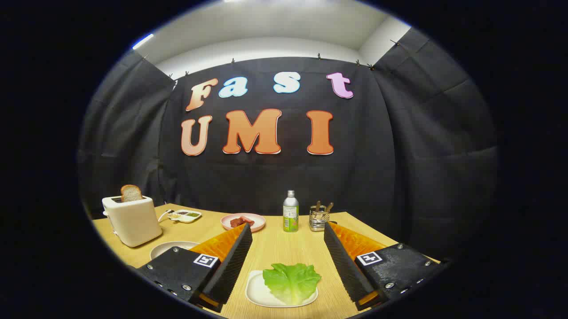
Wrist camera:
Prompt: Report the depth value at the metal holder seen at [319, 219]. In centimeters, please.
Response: 54.7 cm.

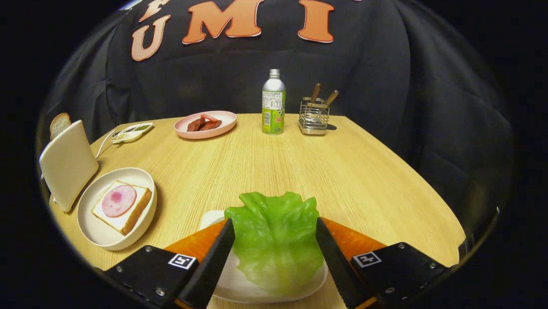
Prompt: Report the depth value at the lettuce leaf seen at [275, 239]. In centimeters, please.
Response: 14.3 cm.

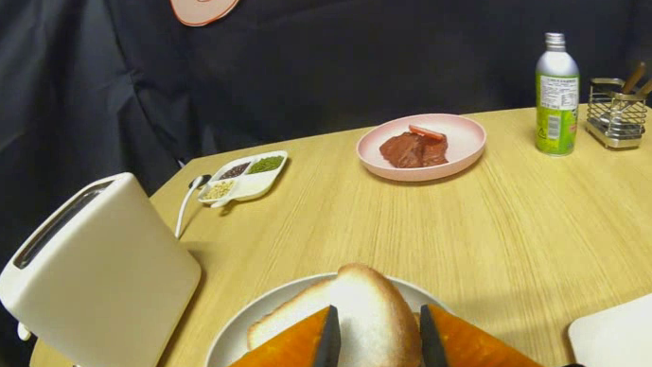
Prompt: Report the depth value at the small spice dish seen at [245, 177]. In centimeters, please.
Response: 55.0 cm.

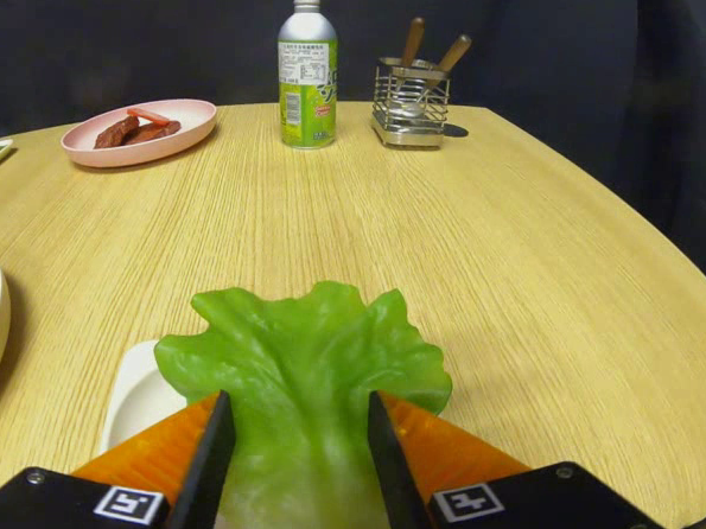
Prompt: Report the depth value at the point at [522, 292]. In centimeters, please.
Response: 23.3 cm.

